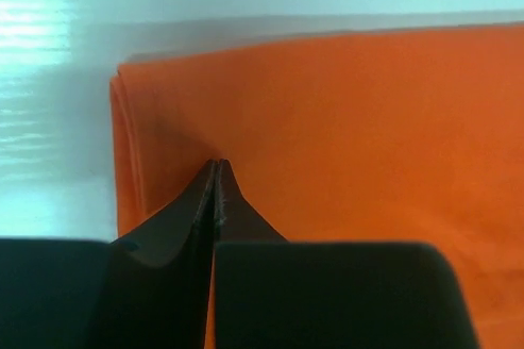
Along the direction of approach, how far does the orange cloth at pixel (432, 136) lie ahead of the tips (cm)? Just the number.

2.4

